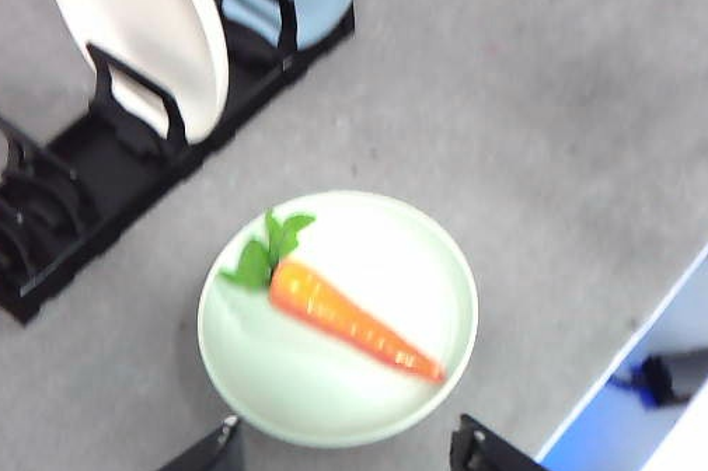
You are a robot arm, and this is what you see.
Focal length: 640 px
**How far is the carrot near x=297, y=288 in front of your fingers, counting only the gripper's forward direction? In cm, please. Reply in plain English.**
32.6 cm more.

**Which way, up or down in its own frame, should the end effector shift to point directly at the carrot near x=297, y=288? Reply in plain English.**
Go down.

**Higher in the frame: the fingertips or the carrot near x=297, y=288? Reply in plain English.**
The carrot near x=297, y=288 is higher in the frame.

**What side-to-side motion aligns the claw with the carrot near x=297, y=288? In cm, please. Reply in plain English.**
About 3.8 cm to the left.

